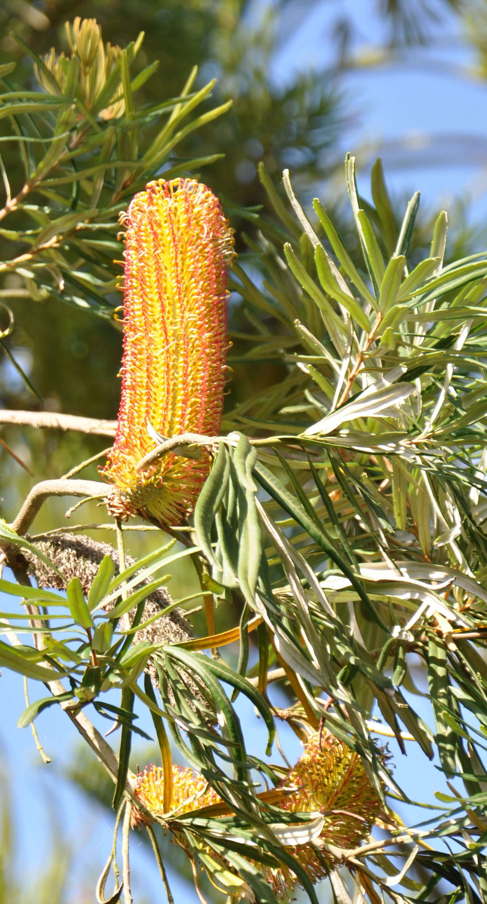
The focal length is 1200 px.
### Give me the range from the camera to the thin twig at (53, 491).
665mm.

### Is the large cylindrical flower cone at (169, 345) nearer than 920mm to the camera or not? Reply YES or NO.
YES.

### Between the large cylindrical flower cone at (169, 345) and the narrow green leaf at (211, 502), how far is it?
107mm.

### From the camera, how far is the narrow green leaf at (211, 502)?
561mm.

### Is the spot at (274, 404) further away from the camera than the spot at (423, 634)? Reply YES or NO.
YES.

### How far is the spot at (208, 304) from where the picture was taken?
641mm.

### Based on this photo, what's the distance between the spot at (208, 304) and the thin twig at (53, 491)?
135mm.

